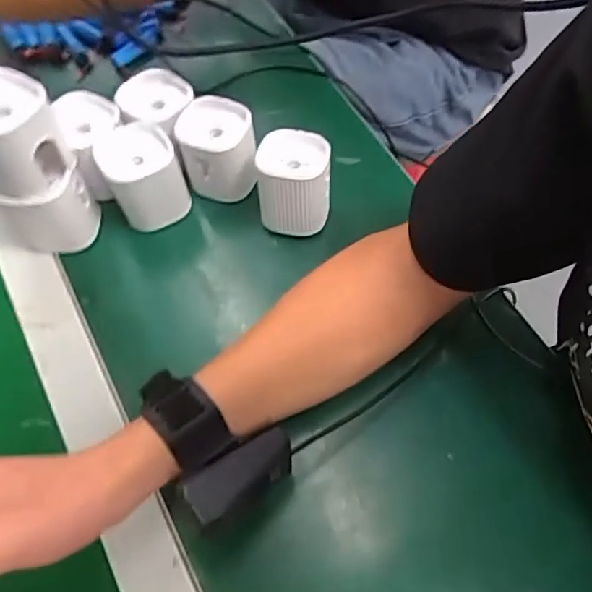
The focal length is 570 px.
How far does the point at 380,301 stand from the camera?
1.237ft

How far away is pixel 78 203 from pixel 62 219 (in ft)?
0.06

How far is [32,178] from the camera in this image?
0.44m

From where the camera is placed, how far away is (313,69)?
60.4cm

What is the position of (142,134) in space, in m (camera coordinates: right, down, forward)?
(-0.118, -0.127, 0.476)

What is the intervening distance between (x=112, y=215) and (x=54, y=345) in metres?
0.12

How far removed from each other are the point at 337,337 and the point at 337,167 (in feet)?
0.69

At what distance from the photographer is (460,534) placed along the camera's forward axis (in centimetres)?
37.7

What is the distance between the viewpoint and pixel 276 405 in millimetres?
373

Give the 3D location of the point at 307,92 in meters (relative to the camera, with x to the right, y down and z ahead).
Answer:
(0.015, -0.203, 0.584)

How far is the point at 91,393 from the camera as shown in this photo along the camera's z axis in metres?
0.46

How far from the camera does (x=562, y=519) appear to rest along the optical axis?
0.36 metres

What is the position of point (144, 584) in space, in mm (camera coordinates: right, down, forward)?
(-94, 183, 372)

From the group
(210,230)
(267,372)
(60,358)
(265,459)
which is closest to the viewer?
(265,459)

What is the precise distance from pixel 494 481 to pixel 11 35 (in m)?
0.63

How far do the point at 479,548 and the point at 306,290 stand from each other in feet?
0.69

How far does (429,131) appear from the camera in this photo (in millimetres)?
807

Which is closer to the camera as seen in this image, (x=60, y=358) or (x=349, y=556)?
(x=349, y=556)

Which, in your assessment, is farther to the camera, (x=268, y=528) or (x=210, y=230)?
(x=210, y=230)

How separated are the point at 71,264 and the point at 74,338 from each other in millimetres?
64

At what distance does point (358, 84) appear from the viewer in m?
0.72

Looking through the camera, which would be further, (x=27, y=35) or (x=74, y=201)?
(x=27, y=35)

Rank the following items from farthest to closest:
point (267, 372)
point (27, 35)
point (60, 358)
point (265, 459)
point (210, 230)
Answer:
1. point (27, 35)
2. point (210, 230)
3. point (60, 358)
4. point (267, 372)
5. point (265, 459)
